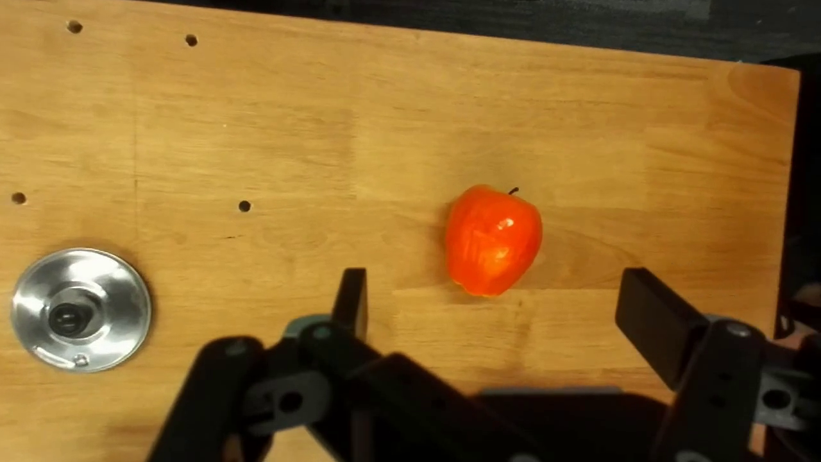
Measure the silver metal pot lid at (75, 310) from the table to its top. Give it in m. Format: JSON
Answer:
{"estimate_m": 0.026}
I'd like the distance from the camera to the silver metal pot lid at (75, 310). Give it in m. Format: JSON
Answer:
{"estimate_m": 0.335}
